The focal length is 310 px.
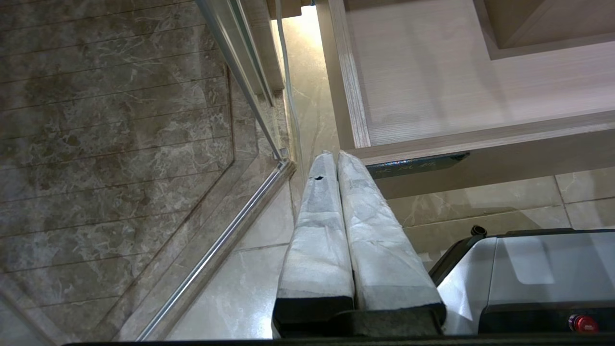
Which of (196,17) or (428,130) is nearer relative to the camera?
(428,130)

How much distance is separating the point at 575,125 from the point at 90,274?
0.815m

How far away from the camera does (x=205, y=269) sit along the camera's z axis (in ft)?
2.081

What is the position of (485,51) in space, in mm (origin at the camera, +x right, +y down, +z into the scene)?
(267, -193, 469)

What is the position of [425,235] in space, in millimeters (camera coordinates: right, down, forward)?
(250, 117, 662)

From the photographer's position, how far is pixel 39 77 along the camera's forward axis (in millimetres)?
796

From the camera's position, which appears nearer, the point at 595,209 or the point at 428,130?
the point at 428,130

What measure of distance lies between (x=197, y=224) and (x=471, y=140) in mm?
576

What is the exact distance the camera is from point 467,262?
422 mm

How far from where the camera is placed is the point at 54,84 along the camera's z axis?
0.787 metres

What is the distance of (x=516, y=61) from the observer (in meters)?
0.464

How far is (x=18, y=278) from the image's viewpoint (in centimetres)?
67.6

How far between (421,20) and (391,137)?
19.9 centimetres

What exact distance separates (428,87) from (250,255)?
465 mm

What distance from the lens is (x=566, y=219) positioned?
2.165 feet

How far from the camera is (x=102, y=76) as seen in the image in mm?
783

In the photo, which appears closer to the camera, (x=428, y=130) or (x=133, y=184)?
(x=428, y=130)

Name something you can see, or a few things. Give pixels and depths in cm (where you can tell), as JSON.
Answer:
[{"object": "glass panel", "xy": [120, 159]}, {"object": "metal rail", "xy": [218, 243], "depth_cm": 64.0}]
